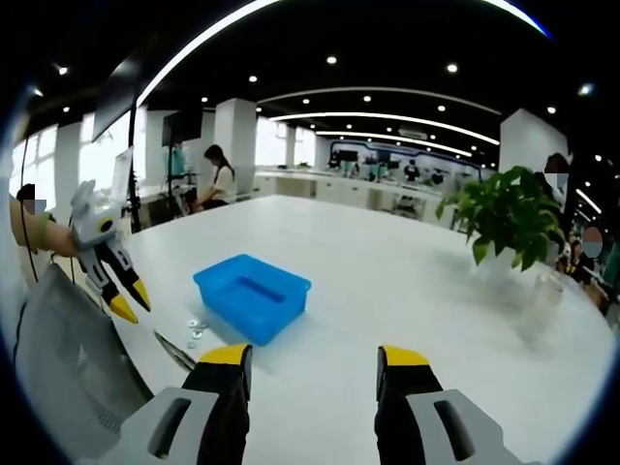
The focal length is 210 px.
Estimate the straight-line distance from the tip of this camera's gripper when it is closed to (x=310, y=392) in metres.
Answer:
0.122

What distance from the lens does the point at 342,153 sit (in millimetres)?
5402

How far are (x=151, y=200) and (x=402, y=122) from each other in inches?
224.61

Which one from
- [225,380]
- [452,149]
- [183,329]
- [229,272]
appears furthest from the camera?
[452,149]

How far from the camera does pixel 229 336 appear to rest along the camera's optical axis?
258mm

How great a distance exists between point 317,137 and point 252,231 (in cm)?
572.6

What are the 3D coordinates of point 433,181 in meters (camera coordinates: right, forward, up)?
(3.073, 4.353, 1.714)

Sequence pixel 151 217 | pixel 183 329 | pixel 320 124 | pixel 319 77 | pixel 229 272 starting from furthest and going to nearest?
pixel 320 124 > pixel 319 77 > pixel 151 217 > pixel 229 272 > pixel 183 329

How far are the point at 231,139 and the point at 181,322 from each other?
423.7 centimetres

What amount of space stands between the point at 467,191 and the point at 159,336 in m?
0.785

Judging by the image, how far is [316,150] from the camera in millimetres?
5534

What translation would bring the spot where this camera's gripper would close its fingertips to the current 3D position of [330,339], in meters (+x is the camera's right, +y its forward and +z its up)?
(0.022, 0.148, -0.069)

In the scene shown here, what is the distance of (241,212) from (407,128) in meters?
5.451

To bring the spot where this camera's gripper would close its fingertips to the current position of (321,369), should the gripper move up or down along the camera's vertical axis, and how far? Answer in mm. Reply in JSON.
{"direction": "down", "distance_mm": 89}

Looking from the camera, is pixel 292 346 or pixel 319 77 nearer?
pixel 292 346

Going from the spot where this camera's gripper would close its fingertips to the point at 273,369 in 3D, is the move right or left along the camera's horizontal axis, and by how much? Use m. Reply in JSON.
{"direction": "left", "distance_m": 0.053}

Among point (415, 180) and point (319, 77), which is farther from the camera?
point (415, 180)

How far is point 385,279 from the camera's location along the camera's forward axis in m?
0.436

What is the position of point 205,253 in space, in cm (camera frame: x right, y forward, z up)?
(-28.5, 49.1, -1.2)

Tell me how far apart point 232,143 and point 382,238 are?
4.011 meters

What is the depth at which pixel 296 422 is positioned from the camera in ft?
0.505

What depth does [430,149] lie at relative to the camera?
167.86 inches

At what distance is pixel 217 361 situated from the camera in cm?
7.5

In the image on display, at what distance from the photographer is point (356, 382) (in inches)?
8.12

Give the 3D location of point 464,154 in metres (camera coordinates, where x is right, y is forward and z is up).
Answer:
(3.974, 3.830, 2.476)

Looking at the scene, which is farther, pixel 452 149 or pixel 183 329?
pixel 452 149

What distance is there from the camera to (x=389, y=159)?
4887 millimetres
